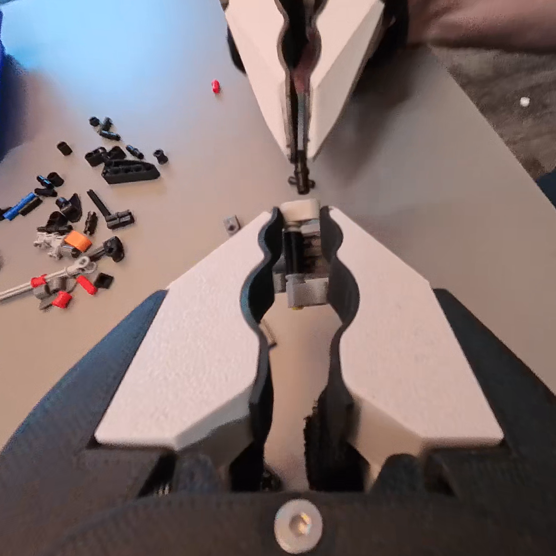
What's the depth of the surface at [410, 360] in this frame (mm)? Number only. 76
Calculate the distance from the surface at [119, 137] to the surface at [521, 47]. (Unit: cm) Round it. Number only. 31
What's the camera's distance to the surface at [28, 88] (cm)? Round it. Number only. 36
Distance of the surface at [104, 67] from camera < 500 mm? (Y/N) Y
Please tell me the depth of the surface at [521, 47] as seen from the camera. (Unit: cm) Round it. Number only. 27
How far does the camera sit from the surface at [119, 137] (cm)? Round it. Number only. 30
